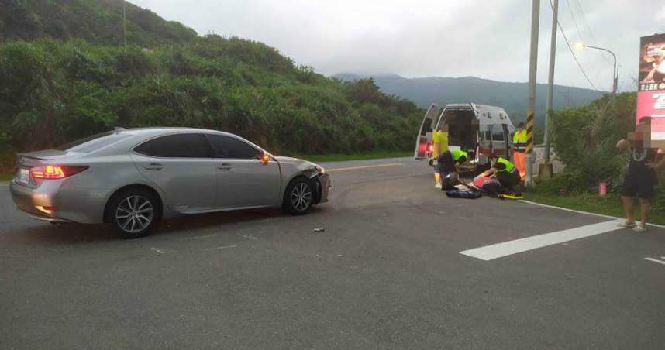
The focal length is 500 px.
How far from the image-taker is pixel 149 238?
656 centimetres

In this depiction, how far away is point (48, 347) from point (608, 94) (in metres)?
13.3

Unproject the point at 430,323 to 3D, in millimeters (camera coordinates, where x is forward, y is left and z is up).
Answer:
(4008, -785, -1189)

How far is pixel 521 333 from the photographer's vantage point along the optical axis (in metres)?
3.86

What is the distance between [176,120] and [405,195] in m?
13.2

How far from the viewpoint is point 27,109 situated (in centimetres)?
1719

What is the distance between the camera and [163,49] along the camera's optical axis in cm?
3441

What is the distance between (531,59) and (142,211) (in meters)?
10.5

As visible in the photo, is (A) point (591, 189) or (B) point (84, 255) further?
(A) point (591, 189)

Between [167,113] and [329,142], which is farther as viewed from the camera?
[329,142]

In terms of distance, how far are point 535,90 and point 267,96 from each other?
2077 cm

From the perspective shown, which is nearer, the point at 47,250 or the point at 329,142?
the point at 47,250

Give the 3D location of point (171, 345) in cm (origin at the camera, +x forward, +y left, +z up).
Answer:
(348, 112, -119)

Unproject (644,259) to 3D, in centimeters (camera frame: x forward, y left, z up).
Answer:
(625, -389, -105)

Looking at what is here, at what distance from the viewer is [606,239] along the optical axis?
7.29 metres

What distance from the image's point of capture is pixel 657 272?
5.64 metres

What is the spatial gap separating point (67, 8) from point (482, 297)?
143ft

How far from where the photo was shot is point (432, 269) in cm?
546

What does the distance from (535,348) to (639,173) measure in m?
5.36

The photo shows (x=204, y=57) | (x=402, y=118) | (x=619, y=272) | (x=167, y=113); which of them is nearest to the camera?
(x=619, y=272)

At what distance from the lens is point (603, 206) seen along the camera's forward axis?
1032 cm

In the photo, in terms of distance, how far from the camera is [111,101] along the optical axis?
2005 centimetres

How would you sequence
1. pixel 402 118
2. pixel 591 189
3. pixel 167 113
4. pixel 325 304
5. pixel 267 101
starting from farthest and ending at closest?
pixel 402 118
pixel 267 101
pixel 167 113
pixel 591 189
pixel 325 304
